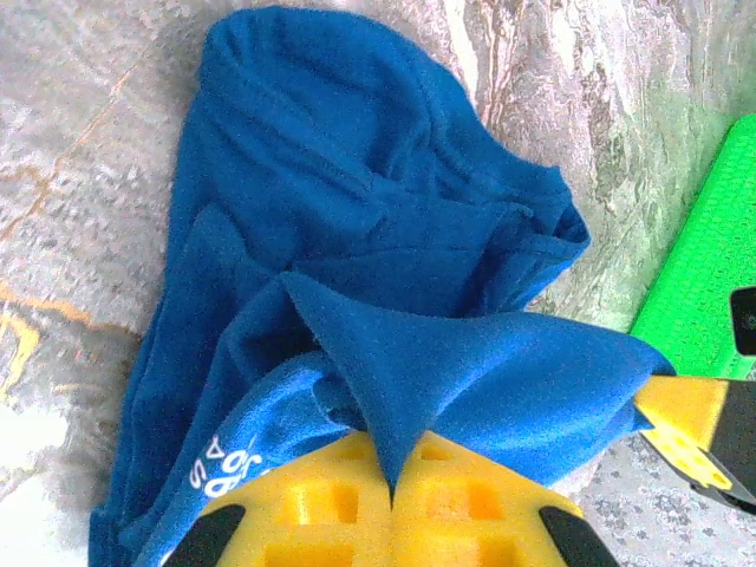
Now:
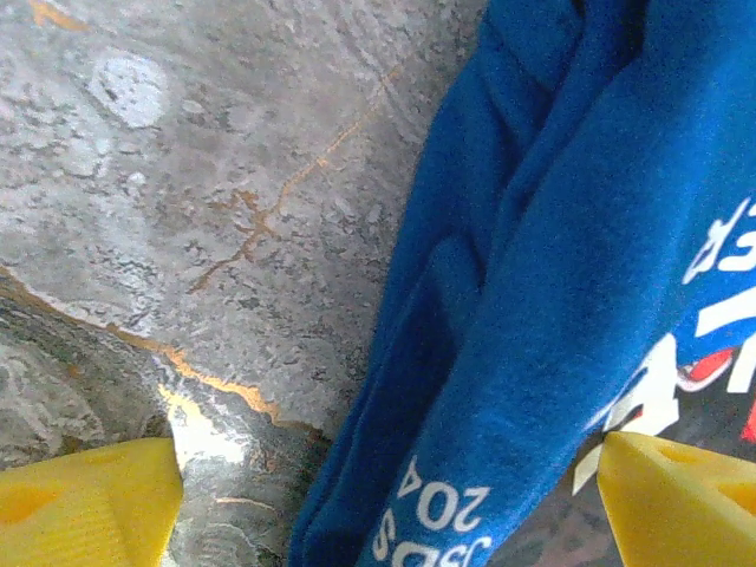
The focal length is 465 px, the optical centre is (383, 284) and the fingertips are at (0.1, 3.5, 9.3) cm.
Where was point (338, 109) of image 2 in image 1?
[87, 105]
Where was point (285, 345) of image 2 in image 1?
[84, 270]
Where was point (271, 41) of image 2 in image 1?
[23, 63]
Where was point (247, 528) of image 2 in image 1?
[85, 405]
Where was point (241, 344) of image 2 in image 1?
[49, 273]
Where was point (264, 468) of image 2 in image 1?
[88, 360]
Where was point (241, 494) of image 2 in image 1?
[74, 381]
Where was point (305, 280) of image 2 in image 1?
[89, 223]
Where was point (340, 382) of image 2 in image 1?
[134, 291]
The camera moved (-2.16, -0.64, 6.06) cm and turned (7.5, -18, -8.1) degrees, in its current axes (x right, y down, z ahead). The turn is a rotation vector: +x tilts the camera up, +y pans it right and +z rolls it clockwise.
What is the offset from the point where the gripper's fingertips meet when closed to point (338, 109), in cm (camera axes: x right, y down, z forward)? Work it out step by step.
Match in image 1: (87, 105)
Lens distortion: small
Without the rotation = (87, 105) rotated by (-7.5, 18, 8.1) degrees = (289, 165)
Shift in y = 165 - 109 = 56 px
Pixels from centre = 165 - 284 = -119 px
Depth = (focal length * move down - pixels from centre * move ahead) / shift = (465 * (-0.64) - (-119) * 6.06) / 56 = (-297.6 - (-721.14)) / 56 = 423.54 / 56 = 7.6 cm
Right of the camera = (x - centre x) * depth / focal length = (338 - 383) * 7.6 / 465 = -0.7 cm
Down from the camera = (y - centre y) * depth / focal length = (109 - 284) * 7.6 / 465 = -2.9 cm
Offset = (right, down, depth) - fingertips = (-0.7, -2.9, 7.6) - (0.1, 3.5, 9.3) = (-0.8, -6.4, -1.7) cm
Between the fingers? no
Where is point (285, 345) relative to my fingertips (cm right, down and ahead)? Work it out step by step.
Match in image 1: (84, 270)
Lens distortion: small
Without the rotation = (84, 270) rotated by (-7.5, 18, 8.1) degrees = (261, 302)
Shift in y = 302 - 345 = -43 px
Pixels from centre = 302 - 284 = 18 px
Depth = (focal length * move down - pixels from centre * move ahead) / shift = (465 * (-0.64) - 18 * 6.06) / (-43) = (-297.6 - 109.08) / (-43) = -406.68 / (-43) = 9.5 cm
Right of the camera = (x - centre x) * depth / focal length = (285 - 383) * 9.5 / 465 = -2.0 cm
Down from the camera = (y - centre y) * depth / focal length = (345 - 284) * 9.5 / 465 = 1.2 cm
Offset = (right, down, depth) - fingertips = (-2.0, 1.2, 9.5) - (0.1, 3.5, 9.3) = (-2.1, -2.3, 0.2) cm
Between the fingers? no
